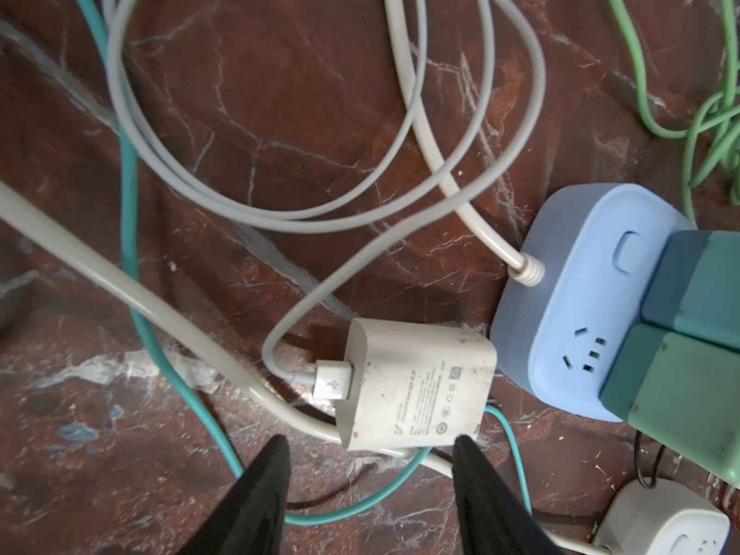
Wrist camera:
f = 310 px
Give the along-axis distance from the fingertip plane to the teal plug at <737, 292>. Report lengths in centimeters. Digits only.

3.7

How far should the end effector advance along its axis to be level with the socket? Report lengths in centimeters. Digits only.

5.0

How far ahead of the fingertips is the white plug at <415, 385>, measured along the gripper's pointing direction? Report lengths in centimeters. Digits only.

2.9

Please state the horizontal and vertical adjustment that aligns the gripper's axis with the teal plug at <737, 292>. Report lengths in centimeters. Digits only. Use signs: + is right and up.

(13.7, 3.1)

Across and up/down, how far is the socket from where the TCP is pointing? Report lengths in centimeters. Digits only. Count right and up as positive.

(8.7, 1.7)

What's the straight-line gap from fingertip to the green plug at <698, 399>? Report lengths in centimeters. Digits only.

12.6

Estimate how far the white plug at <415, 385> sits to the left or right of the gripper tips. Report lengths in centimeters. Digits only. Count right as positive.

1.8

